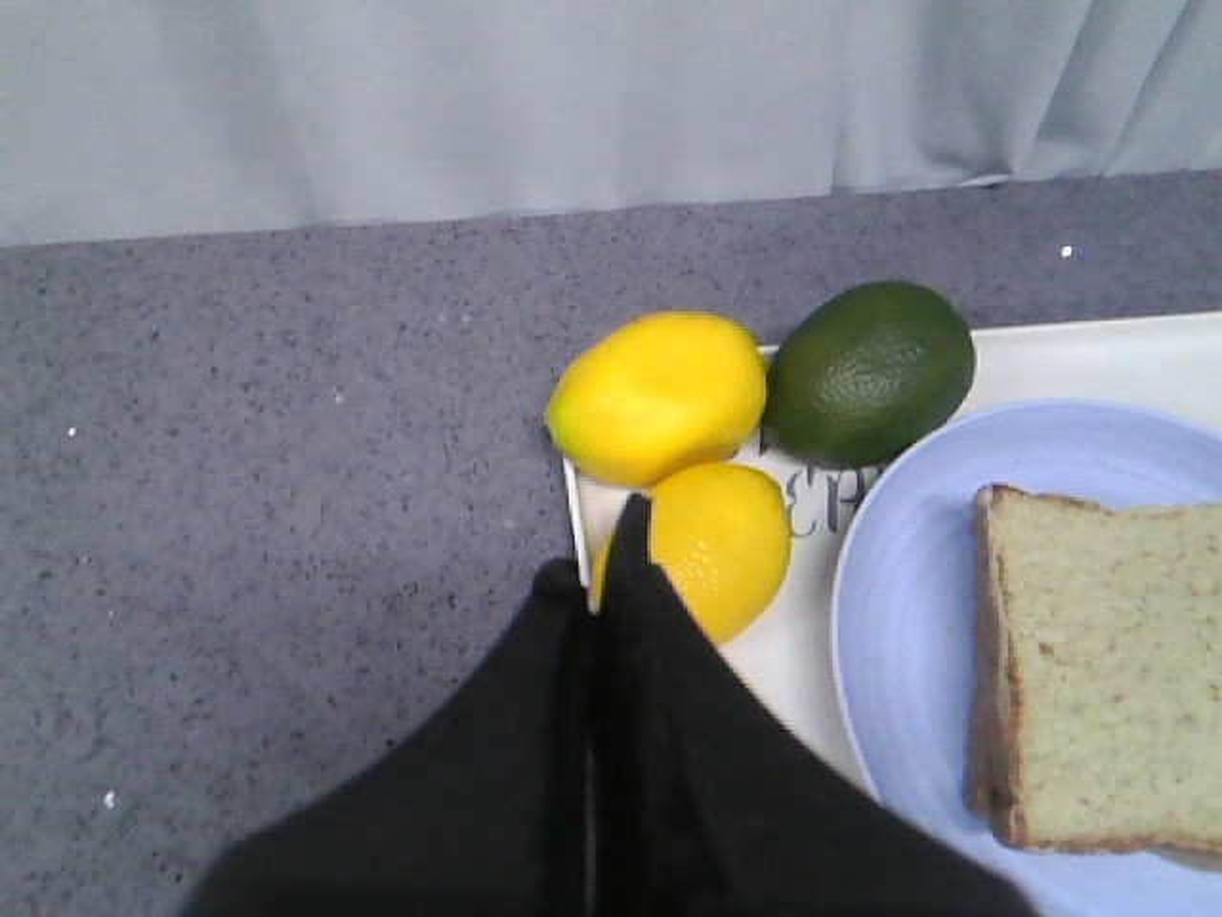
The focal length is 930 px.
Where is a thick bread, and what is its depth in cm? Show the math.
Position in the image: (1096, 702)
Opposite edges: (1094, 851), (1099, 505)
Apparent span = √((1099 - 1094)² + (851 - 505)²) = 346 px
True span ≈ 10.8 cm
Depth = focal length × true span / apparent span = 930 × 10.8 / 346 = 29.0 cm
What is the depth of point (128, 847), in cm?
29.5
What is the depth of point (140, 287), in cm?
40.5
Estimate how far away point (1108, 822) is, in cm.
27.4
